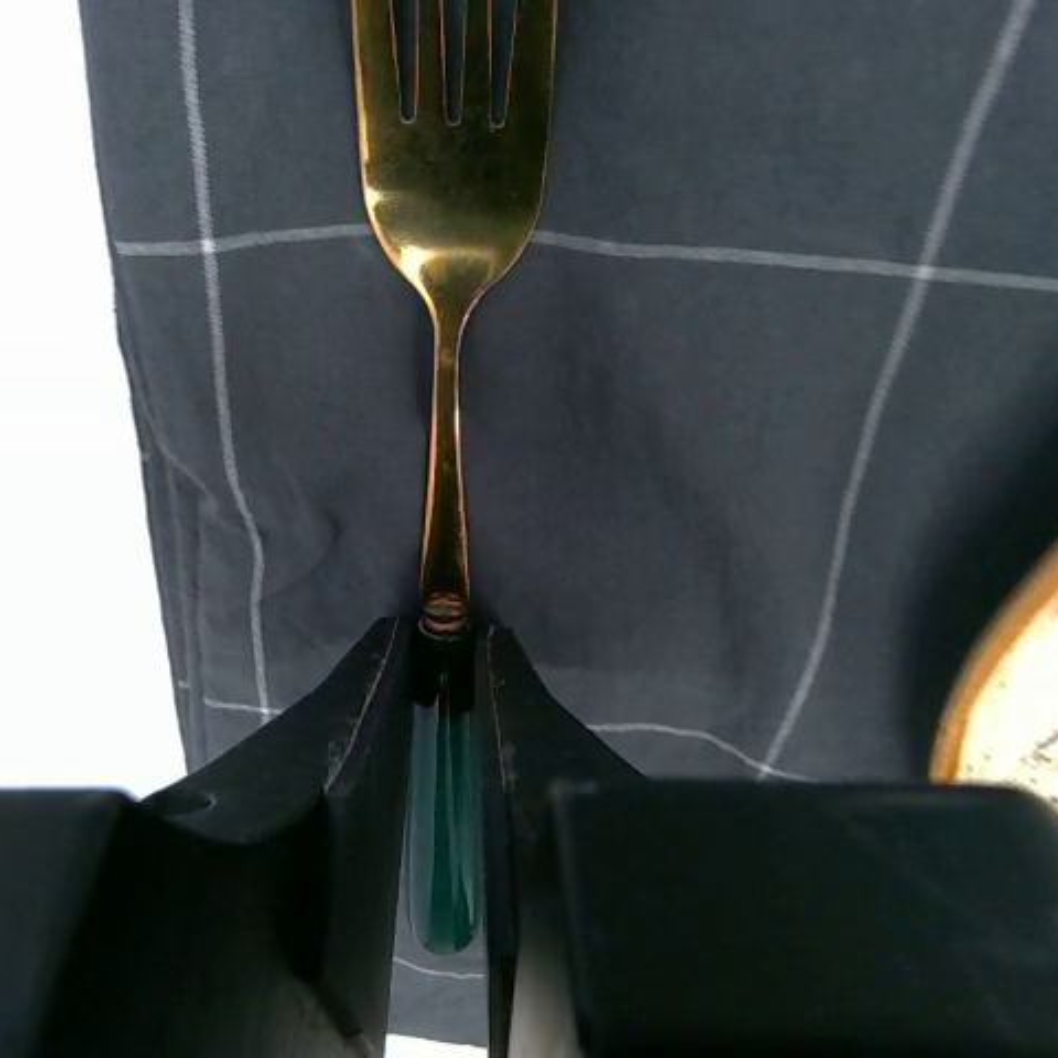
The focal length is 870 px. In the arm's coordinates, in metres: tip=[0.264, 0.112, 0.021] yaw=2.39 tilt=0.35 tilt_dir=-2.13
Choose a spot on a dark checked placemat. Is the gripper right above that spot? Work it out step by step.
Dark checked placemat: pixel (843, 318)
Where the gripper would land: (446, 640)
Gap right in the picture ≈ 0.055 m
Gap up in the picture ≈ 0.058 m
Picture right, in the arm's axes = (cos(yaw), sin(yaw)) = (cos(2.39), sin(2.39)) = (-0.731, 0.683)
Picture up, in the arm's axes = (-sin(yaw), cos(yaw)) = (-0.683, -0.731)
Move = gap right × picture right + gap up × picture up = 0.055 × (-0.731, 0.683) + 0.058 × (-0.683, -0.731) = (-0.080, -0.005) m
Target = tip + move = (0.264, 0.112) + (-0.080, -0.005) = (0.184, 0.107) m
Distance to move = √((-0.080)² + (-0.005)²) = 0.080 m
Lined up (within 0.02 m)? 0.080 ≥ 0.02, so no
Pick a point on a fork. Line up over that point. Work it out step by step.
Fork: pixel (450, 164)
Where the gripper would land: (446, 640)
Gap right in the picture ≈ 0.003 m
Gap up in the picture ≈ 0.078 m
Picture right, in the arm's axes = (cos(yaw), sin(yaw)) = (cos(2.39), sin(2.39)) = (-0.731, 0.683)
Picture up, in the arm's axes = (-sin(yaw), cos(yaw)) = (-0.683, -0.731)
Move = gap right × picture right + gap up × picture up = 0.003 × (-0.731, 0.683) + 0.078 × (-0.683, -0.731) = (-0.055, -0.055) m
Target = tip + move = (0.264, 0.112) + (-0.055, -0.055) = (0.209, 0.057) m
Distance to move = √((-0.055)² + (-0.055)²) = 0.078 m
Lined up already (within 0.02 m)? 0.078 ≥ 0.02, so no
